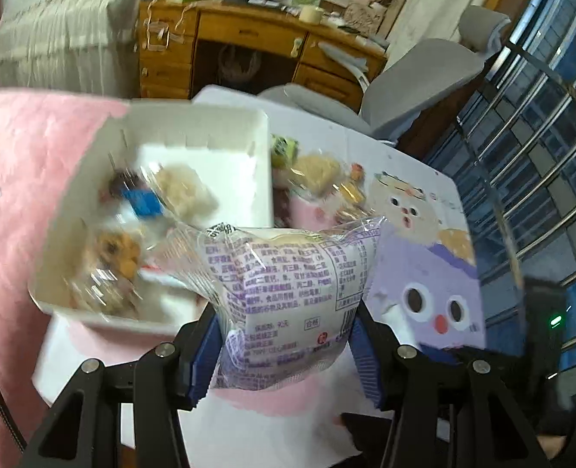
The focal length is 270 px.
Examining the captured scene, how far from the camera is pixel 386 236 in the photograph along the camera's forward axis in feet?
1.406

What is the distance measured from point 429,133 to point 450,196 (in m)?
0.445

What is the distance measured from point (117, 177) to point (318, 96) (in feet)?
1.576

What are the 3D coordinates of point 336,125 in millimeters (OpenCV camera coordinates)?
(113, -250, 568)

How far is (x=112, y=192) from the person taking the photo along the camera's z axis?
0.319m

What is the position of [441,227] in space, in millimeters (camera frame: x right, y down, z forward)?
(321, -13, 489)

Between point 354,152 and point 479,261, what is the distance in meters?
1.585

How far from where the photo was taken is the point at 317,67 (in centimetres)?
101.5

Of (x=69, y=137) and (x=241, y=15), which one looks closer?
(x=69, y=137)

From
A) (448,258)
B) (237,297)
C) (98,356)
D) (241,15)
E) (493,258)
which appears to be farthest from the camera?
(493,258)

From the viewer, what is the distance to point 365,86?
37.98 inches

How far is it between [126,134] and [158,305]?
0.289 m

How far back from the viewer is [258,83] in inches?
56.78

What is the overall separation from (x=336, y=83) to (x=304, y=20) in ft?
1.096

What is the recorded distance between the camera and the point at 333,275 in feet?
0.299

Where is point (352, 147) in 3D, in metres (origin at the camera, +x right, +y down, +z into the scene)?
(0.138, -0.183, 0.535)

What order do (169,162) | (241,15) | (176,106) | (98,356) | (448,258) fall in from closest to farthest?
(98,356) < (176,106) < (169,162) < (448,258) < (241,15)

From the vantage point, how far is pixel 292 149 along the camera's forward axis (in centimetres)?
45.2

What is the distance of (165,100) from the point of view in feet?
4.053

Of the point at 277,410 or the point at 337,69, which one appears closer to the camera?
the point at 277,410

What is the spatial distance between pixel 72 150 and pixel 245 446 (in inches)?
28.33

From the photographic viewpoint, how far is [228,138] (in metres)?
0.408

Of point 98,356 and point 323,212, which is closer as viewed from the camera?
point 98,356
